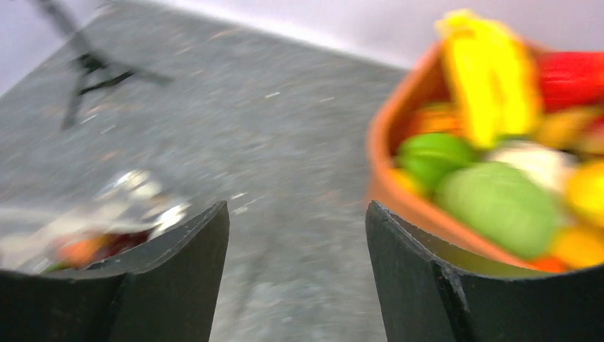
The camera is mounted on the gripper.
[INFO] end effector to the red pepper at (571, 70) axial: 16.4 centimeters
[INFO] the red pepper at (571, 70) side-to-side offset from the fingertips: 24.6 centimeters to the right
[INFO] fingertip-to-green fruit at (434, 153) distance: 22.1 centimeters
